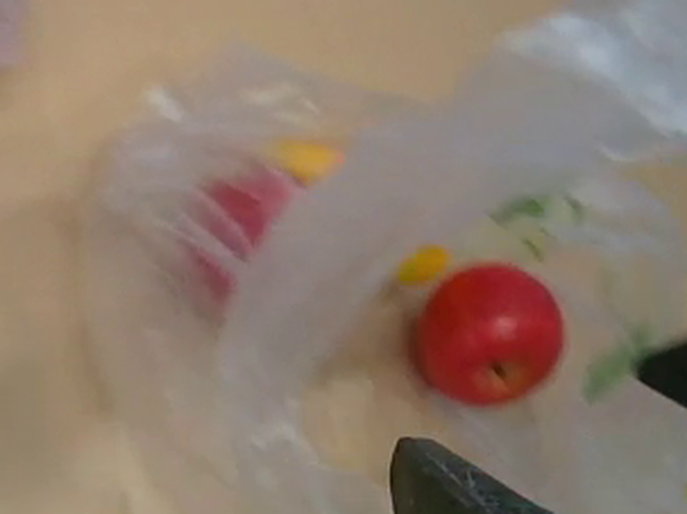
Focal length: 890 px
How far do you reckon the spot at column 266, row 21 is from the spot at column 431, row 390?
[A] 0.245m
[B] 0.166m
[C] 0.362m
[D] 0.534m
[A]

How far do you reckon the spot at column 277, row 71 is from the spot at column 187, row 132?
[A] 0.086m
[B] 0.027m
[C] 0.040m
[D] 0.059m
[A]

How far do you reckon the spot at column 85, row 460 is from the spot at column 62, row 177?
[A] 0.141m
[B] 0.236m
[A]

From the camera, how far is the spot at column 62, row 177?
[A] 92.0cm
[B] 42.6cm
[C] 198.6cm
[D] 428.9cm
[B]

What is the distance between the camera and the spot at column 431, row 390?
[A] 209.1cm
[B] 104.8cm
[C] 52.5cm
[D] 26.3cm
[C]

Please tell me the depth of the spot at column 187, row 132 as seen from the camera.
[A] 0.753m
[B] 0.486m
[B]

